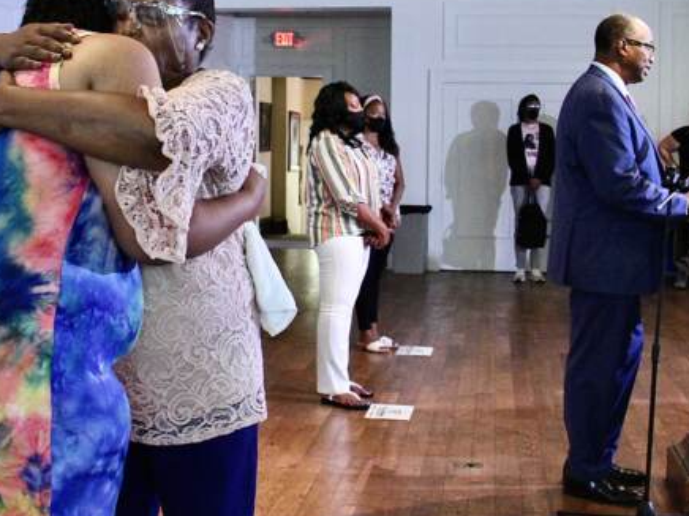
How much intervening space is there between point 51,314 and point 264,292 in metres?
0.40

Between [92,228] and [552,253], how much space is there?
2355 millimetres

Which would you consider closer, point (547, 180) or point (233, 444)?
point (233, 444)

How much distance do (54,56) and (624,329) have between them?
7.97 ft

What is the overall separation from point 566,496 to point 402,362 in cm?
228

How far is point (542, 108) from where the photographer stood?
9892 mm

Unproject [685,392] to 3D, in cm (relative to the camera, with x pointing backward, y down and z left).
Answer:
(-499, 67, -170)

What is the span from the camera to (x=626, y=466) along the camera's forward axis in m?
3.80

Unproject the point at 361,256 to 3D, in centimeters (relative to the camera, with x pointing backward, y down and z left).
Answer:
(-444, -1, -7)

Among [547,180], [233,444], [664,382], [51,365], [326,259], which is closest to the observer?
[51,365]

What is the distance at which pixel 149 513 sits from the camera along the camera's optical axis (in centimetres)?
160

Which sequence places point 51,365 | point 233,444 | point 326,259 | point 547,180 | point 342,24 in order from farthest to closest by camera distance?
1. point 342,24
2. point 547,180
3. point 326,259
4. point 233,444
5. point 51,365

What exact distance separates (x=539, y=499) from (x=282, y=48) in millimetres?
8511

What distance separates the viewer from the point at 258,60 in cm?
1133

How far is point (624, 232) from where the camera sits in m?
3.20

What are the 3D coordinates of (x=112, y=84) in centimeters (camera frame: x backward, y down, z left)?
(-124, -22, 29)

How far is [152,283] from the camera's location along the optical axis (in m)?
1.41

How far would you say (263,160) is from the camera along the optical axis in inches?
533

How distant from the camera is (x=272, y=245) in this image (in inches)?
474

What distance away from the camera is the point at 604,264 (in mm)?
3196

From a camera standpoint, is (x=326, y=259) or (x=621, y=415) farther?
(x=326, y=259)

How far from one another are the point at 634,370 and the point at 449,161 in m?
6.97
